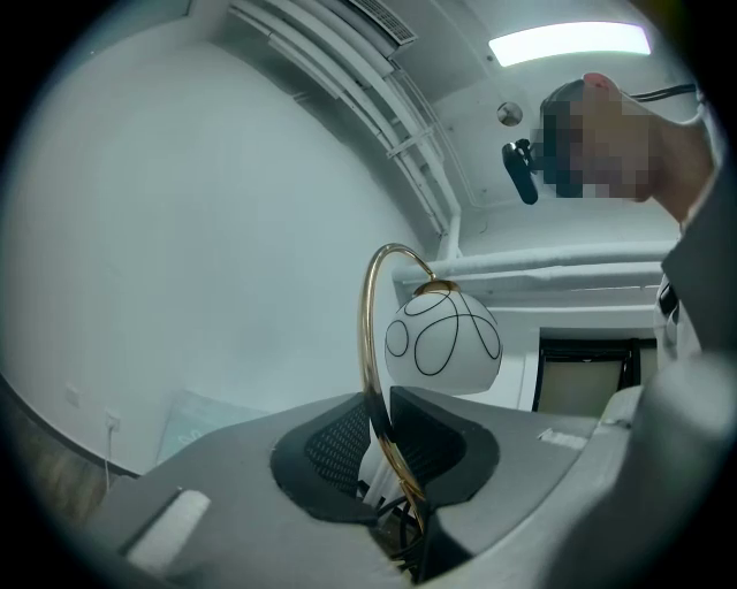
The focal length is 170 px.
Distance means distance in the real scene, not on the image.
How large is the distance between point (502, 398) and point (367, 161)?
2.215 meters

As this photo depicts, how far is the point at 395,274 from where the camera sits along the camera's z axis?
60.53 inches

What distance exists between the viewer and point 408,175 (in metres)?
1.339

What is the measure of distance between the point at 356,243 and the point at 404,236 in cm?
66.8

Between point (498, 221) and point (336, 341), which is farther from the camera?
point (498, 221)

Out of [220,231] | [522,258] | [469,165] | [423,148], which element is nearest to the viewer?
[220,231]

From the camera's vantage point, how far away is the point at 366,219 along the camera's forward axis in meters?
1.351

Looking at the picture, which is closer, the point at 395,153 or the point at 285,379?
the point at 285,379

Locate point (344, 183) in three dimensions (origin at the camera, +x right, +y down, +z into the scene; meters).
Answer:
(-0.193, -0.855, 1.201)

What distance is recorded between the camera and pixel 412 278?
4.735 feet

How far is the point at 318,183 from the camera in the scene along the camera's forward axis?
1046 mm

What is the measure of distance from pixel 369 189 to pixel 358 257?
649mm

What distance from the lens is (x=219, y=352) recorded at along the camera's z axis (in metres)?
0.652

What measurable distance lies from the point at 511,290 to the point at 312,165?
1.640 metres

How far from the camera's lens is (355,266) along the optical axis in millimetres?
1257

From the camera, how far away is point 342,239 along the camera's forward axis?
1180mm

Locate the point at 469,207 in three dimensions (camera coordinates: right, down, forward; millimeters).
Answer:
(1109, -970, 1674)

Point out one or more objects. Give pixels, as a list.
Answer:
- shade (443, 338)
- stem (367, 334)
